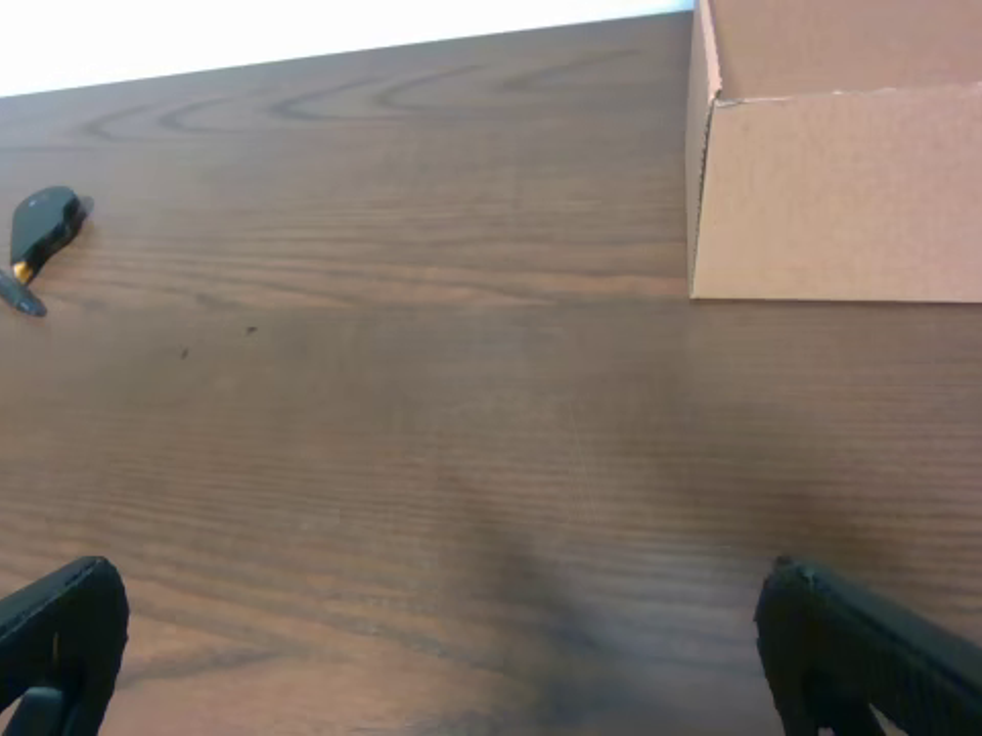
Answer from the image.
- From the camera's view, if a tape measure were pulled out from the gripper to reach the black pen at pixel x=9, y=287, which way would it extend, right or left?
- left
- Suppose the left side of the image were blacked out. Would the black pen at pixel x=9, y=287 be hidden?
- yes
